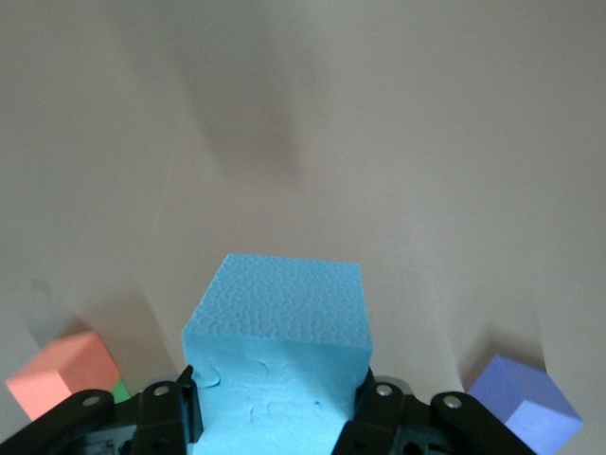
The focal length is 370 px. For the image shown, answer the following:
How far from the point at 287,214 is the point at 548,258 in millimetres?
237

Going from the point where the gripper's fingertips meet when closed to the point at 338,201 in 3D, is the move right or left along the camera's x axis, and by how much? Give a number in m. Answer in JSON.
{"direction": "right", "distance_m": 0.039}

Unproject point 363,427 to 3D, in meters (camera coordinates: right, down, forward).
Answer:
(0.014, 0.049, 0.091)

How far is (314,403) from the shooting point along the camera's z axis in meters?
0.118

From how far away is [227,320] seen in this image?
119mm

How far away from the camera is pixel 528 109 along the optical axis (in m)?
0.283

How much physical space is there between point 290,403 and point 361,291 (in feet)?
0.158

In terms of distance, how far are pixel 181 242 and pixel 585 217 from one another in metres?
0.358

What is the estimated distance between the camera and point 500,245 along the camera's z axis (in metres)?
0.325

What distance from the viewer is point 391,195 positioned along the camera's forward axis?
31.4 centimetres

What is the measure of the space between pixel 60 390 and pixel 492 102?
1.481ft

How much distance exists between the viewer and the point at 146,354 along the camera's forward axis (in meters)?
0.396

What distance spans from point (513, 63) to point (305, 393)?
28.3 centimetres

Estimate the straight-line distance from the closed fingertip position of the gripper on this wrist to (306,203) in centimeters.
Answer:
18.0

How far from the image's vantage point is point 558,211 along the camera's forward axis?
0.310 metres

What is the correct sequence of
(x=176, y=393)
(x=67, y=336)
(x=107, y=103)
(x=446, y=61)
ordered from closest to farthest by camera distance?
(x=176, y=393) < (x=446, y=61) < (x=107, y=103) < (x=67, y=336)

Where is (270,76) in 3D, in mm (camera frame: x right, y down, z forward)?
(-28, -122, 287)

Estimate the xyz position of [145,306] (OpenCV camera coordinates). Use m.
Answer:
(-0.164, 0.077, 0.373)

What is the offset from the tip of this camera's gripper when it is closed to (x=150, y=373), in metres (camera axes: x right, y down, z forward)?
(-0.163, 0.096, 0.241)

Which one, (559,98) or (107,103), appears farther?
(107,103)

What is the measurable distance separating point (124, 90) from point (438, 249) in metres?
0.301

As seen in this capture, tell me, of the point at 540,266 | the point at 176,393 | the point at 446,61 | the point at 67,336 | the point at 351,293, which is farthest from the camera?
the point at 67,336

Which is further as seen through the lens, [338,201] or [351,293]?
[338,201]

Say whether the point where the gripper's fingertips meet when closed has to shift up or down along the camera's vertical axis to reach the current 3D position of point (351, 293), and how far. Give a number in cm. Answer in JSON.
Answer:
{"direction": "up", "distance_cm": 3.9}

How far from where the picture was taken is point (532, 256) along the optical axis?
1.070 ft

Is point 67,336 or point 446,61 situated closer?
point 446,61

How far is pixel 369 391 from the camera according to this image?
0.115m
